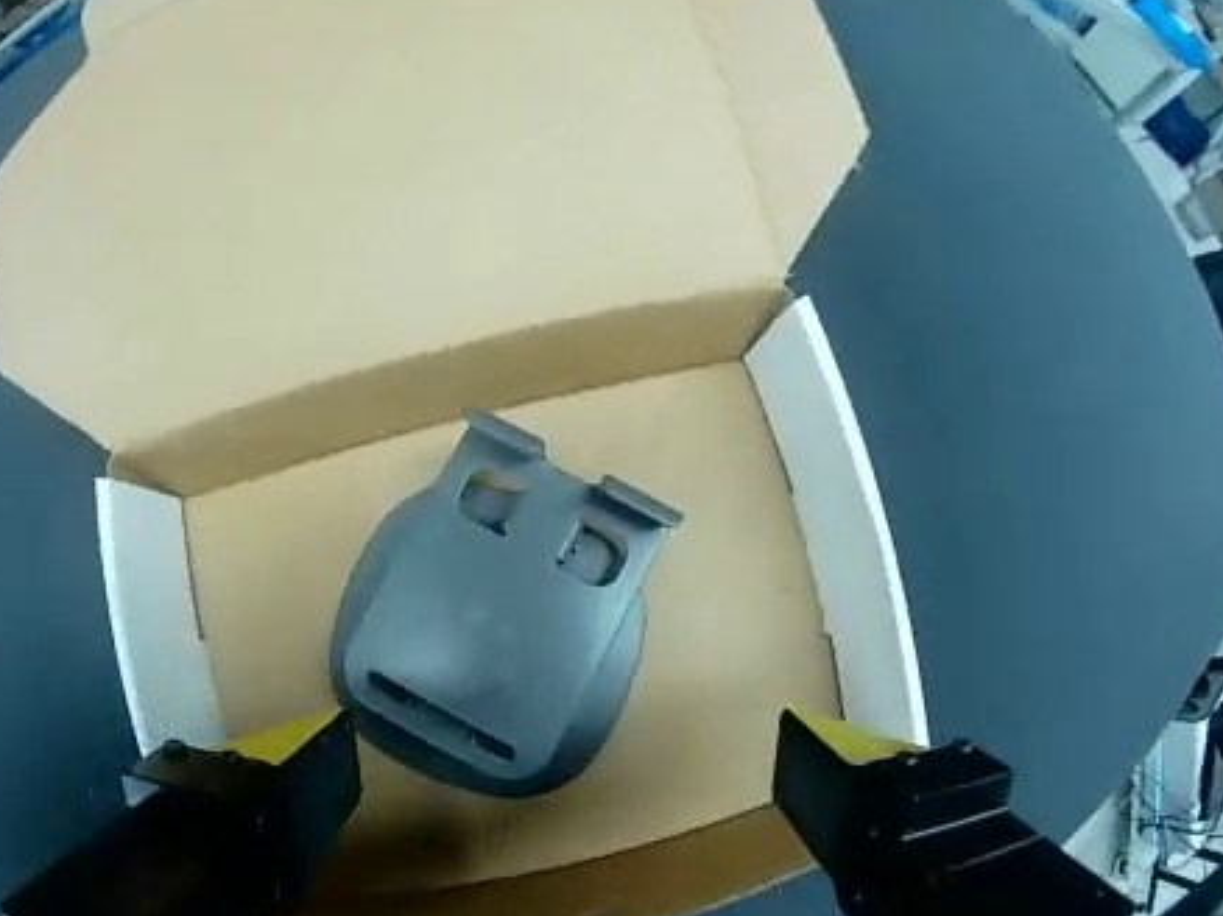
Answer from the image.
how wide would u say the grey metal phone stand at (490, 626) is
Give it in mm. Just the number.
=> 85
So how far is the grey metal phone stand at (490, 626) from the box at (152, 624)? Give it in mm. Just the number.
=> 97
